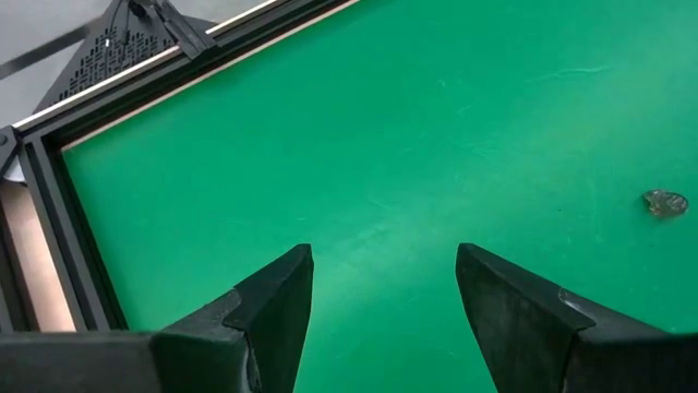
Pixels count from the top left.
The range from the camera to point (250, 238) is 27.2 centimetres.
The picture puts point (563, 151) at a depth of 28.1 centimetres.
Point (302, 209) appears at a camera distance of 27.8 centimetres.
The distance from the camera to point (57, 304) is 26.4 centimetres.
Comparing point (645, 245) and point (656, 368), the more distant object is point (645, 245).
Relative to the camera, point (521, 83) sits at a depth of 30.6 centimetres.
